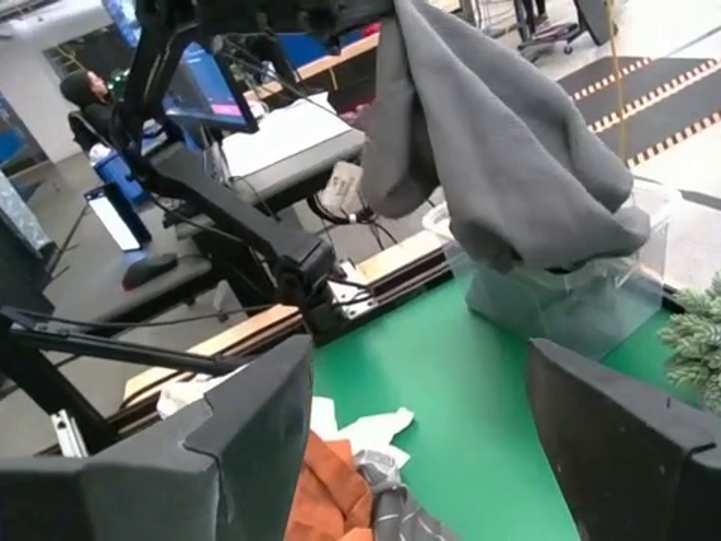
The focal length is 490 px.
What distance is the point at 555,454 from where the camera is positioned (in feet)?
0.295

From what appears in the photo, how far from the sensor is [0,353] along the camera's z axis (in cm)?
58.2

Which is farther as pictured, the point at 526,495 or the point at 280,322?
the point at 280,322

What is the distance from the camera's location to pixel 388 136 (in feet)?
1.550

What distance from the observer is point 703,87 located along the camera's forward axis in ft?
9.370

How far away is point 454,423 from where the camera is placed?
1.774 ft

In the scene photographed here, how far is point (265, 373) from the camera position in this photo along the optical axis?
0.275 feet

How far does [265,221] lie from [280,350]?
63.4cm

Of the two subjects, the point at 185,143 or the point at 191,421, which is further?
the point at 185,143

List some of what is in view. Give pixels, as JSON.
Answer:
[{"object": "clear bin", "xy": [573, 293]}]

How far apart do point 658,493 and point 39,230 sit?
167.94 inches

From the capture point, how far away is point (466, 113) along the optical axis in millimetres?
440

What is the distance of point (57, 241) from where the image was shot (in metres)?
3.598

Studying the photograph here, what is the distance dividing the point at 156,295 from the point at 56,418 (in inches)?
13.48

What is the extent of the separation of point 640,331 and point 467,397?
0.706ft

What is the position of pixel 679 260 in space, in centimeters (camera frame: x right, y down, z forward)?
(121.6, -3.7, 180.9)

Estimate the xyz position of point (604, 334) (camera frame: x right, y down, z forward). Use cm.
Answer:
(27.1, 7.1, 53.1)

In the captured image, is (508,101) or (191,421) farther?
(508,101)
